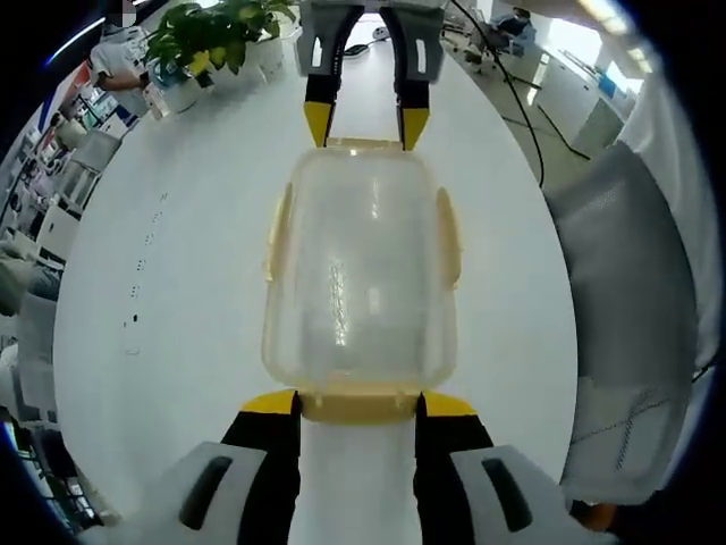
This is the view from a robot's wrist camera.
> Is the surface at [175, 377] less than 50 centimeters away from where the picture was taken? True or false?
True.
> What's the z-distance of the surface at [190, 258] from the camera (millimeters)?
I'd estimate 250 millimeters.
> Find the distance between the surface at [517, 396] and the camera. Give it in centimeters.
Maybe 18.3 centimeters.
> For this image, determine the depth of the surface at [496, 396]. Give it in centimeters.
Its depth is about 18.6 centimeters.
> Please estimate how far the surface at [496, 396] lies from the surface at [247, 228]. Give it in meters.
0.323 meters
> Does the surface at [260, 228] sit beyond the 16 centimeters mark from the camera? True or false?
True.
